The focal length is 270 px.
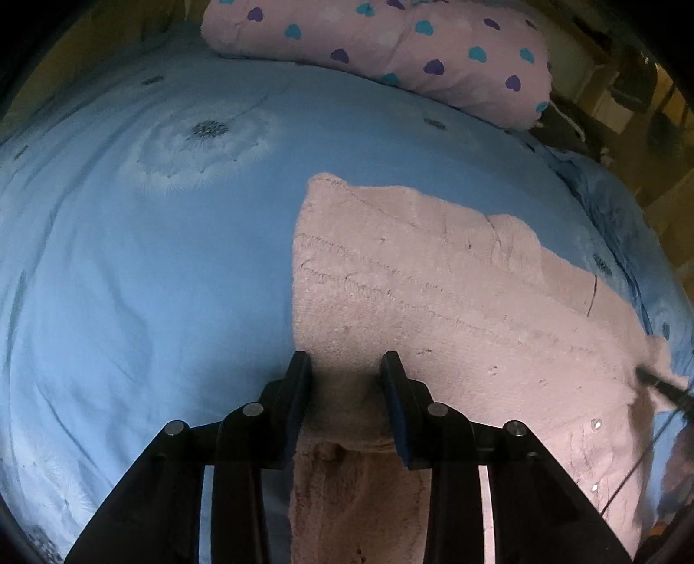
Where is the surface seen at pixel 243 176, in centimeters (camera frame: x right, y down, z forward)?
(-8.4, -9.2, 19.0)

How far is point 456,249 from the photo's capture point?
7.25 inches

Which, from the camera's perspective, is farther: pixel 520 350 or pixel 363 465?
pixel 520 350

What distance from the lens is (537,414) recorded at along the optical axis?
144 millimetres

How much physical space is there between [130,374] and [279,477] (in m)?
0.095

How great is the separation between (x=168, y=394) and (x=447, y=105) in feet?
2.243

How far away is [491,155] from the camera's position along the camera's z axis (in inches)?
14.49

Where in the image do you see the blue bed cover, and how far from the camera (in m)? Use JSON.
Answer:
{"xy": [152, 260], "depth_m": 0.136}

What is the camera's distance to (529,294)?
185 mm

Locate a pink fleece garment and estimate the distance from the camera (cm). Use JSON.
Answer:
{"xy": [433, 282], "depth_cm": 16.1}

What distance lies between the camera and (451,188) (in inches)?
10.01

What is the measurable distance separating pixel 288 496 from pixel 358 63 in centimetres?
65.3

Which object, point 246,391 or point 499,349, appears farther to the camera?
point 499,349

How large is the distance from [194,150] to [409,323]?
0.789 ft

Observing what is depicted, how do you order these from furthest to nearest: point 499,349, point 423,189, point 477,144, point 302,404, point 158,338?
point 477,144
point 423,189
point 499,349
point 158,338
point 302,404

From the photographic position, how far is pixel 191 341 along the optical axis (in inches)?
4.78

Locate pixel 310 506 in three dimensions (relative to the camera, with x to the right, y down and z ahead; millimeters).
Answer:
(-16, 95, 88)

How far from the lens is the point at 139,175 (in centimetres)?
16.7

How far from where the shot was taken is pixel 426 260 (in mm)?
170
